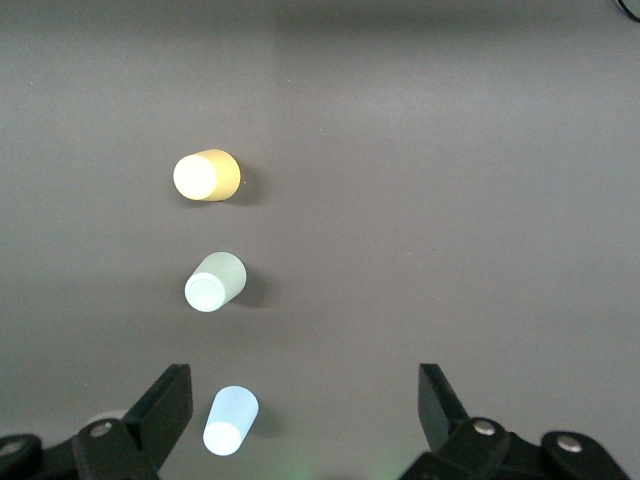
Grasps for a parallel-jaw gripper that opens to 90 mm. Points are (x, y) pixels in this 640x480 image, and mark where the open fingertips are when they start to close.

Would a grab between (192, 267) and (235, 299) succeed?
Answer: Yes

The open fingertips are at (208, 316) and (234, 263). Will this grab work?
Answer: Yes

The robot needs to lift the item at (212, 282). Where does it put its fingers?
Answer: [[193, 264], [229, 308]]

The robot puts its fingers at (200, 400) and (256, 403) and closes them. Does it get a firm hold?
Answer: No

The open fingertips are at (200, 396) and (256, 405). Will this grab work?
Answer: No

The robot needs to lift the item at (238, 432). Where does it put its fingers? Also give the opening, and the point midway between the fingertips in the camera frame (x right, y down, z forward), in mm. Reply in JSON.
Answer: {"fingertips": [[203, 416], [252, 434]], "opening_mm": 81, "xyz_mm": [-145, 282, 590]}

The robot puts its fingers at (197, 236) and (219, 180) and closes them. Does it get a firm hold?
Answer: No

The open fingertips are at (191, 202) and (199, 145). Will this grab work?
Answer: Yes

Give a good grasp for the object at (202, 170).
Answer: [[201, 145], [212, 207]]

